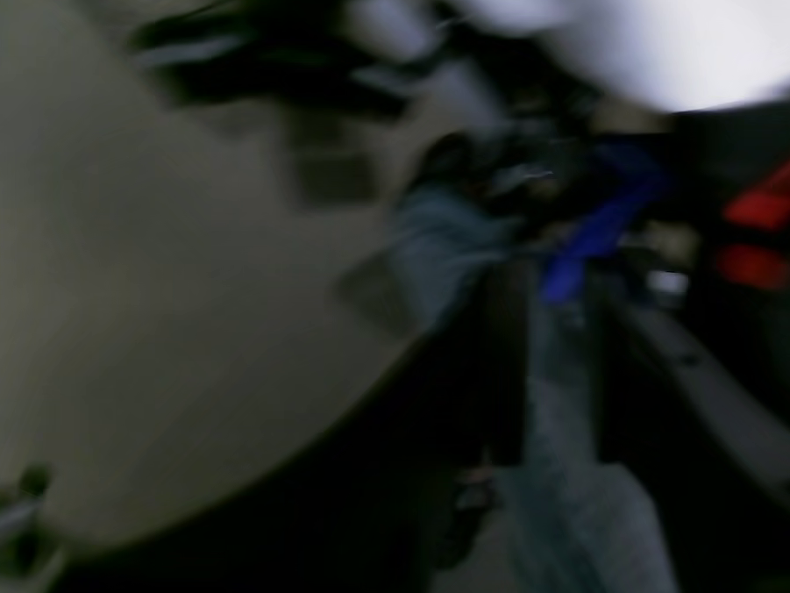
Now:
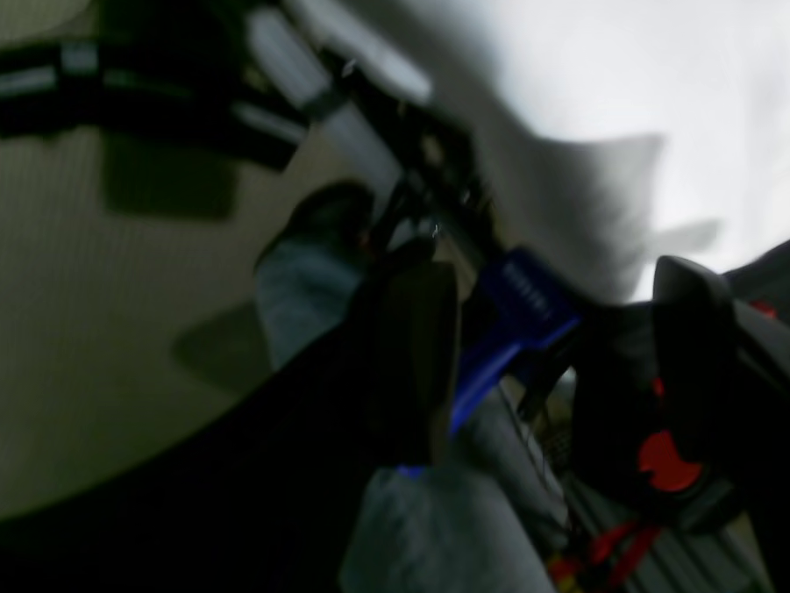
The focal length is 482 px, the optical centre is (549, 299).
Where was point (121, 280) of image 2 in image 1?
[288, 228]
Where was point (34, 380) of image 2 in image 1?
[229, 311]
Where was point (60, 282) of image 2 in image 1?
[245, 230]
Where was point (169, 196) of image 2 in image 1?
[322, 155]
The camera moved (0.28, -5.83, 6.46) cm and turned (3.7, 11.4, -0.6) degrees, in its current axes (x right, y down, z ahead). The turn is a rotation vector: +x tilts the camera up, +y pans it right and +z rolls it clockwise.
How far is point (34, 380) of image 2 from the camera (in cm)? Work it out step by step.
Same point in image 1: (229, 311)
Lens distortion: too large to triangulate
Depth by eye ≈ 81.8 cm
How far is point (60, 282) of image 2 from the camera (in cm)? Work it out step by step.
Same point in image 1: (245, 230)
Lens distortion: too large to triangulate
Depth by eye ≈ 74.9 cm
